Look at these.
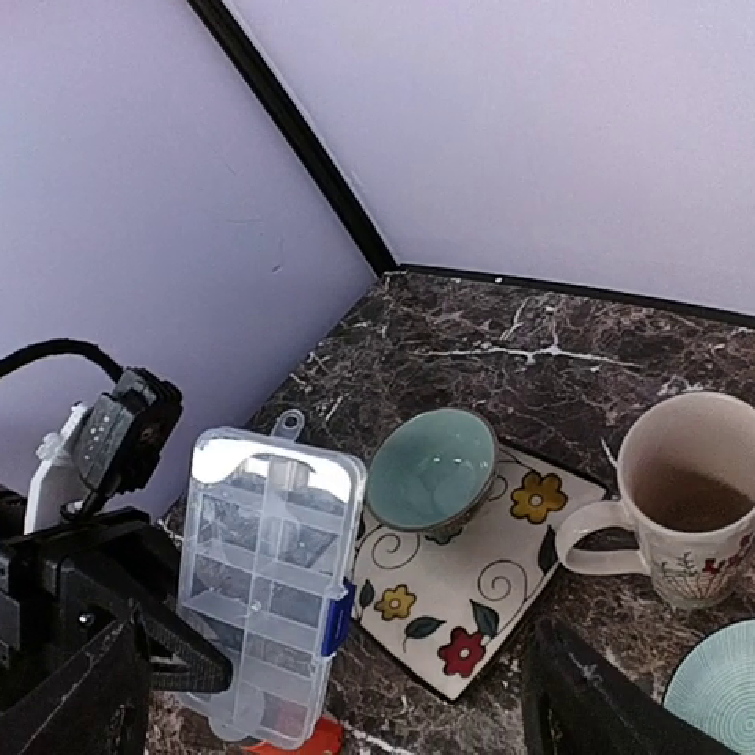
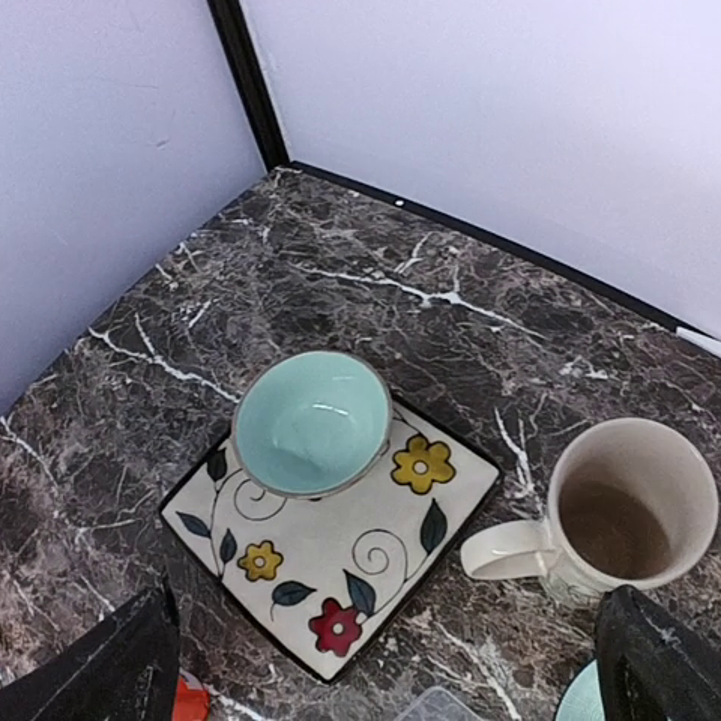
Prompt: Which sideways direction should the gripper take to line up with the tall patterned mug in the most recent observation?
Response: Right.

